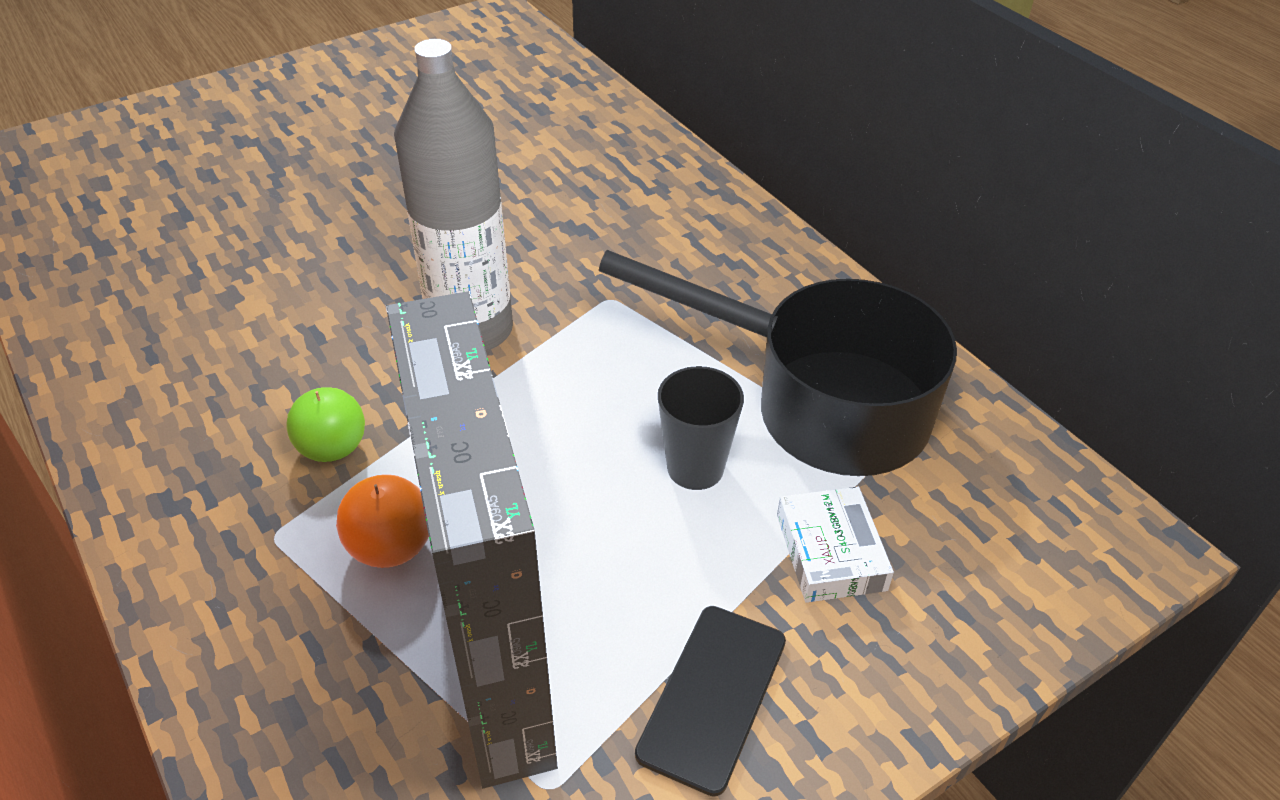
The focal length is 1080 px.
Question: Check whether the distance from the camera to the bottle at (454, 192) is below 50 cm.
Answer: nope

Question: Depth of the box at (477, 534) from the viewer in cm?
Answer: Maybe 58.2 cm.

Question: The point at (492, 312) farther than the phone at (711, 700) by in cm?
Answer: Roughly 25.2 cm farther from the camera.

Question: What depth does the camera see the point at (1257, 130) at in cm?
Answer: 292.2 cm or so.

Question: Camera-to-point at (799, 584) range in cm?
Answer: Approximately 90.4 cm.

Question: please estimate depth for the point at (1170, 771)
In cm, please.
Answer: Roughly 164.8 cm from the viewpoint.

